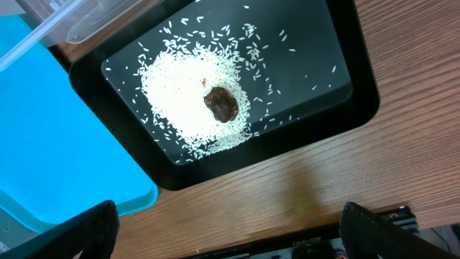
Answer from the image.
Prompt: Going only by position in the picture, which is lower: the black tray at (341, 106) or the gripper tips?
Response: The gripper tips are lower in the picture.

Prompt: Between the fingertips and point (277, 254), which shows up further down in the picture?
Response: In the picture, point (277, 254) appears further down.

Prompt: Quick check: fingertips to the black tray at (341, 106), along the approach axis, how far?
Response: 174 mm more.

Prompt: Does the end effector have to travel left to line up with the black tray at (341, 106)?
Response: Nope.

